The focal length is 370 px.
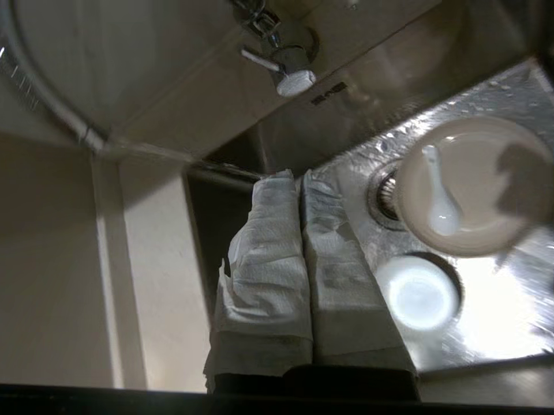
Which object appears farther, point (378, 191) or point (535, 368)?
point (378, 191)

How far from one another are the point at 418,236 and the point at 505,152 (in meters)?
0.162

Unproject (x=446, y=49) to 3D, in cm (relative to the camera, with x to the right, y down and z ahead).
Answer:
(21.4, -20.0, 48.8)

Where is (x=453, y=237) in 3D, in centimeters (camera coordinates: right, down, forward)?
(25.0, 4.2, 54.7)

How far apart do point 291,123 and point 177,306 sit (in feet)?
1.050

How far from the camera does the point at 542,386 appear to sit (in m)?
0.466

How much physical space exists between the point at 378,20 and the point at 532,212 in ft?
1.038

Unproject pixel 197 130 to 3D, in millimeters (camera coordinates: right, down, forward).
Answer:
(-123, -118, 573)

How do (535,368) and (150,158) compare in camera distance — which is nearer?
(535,368)

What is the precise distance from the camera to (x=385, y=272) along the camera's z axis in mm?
584

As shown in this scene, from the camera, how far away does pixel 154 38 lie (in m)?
0.469

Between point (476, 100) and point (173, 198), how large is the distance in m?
0.476

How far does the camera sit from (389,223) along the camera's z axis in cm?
61.6

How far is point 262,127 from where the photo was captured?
0.530 m

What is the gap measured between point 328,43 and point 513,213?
0.332 meters

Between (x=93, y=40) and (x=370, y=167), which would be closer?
(x=93, y=40)

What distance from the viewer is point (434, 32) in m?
0.460

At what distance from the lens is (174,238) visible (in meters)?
0.577

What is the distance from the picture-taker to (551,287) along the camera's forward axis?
1.577 ft

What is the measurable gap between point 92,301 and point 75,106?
297 mm

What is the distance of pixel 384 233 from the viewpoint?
616 millimetres
